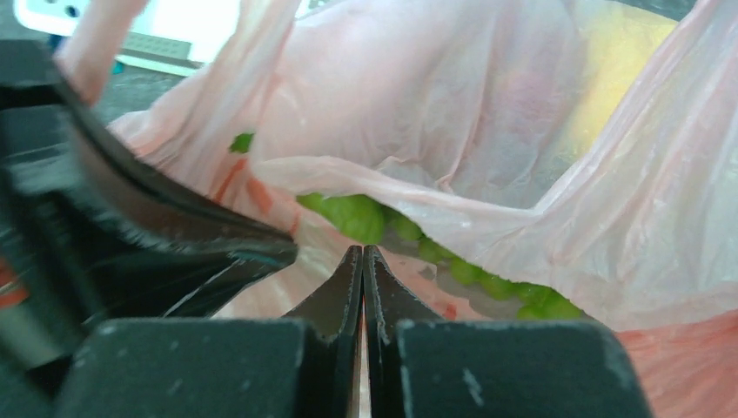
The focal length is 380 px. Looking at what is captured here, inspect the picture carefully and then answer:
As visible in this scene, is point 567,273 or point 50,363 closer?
point 50,363

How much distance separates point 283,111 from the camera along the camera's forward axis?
0.17 m

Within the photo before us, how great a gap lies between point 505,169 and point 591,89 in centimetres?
6.2

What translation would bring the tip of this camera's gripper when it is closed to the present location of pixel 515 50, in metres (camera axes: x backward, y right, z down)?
(-0.048, 0.080, -0.102)

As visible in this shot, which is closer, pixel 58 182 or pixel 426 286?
pixel 58 182

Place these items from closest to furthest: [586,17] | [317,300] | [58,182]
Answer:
[58,182]
[317,300]
[586,17]

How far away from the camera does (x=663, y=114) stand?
0.445ft

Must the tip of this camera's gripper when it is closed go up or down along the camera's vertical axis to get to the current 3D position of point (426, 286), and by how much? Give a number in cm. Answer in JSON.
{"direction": "down", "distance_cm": 3.0}

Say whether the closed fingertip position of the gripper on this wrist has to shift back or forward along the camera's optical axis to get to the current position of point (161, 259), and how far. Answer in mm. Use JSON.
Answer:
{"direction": "back", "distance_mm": 33}

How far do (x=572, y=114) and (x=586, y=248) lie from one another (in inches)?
3.30

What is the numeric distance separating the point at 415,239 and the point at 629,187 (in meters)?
0.12

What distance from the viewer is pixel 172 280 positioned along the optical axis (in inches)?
4.98

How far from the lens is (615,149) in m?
0.14

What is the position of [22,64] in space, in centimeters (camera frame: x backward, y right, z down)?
(-8.3, -7.7, -3.2)

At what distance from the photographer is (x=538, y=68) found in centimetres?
19.8

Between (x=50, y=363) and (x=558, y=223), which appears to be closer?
(x=50, y=363)

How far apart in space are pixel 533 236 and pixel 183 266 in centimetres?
12.9

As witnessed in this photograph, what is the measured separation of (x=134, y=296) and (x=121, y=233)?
0.127 feet

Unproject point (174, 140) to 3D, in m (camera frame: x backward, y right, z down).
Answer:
(-0.155, -0.080, -0.029)

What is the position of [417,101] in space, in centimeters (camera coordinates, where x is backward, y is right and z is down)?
(-19.2, 2.6, -5.6)

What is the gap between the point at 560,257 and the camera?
0.15 meters

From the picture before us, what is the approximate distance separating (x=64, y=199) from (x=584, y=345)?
3.48 inches

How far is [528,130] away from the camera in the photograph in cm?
19.9

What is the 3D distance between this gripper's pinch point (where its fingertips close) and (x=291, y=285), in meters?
0.07

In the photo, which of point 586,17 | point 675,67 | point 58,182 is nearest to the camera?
point 58,182

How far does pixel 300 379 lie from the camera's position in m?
0.03

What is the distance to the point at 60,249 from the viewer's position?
76mm
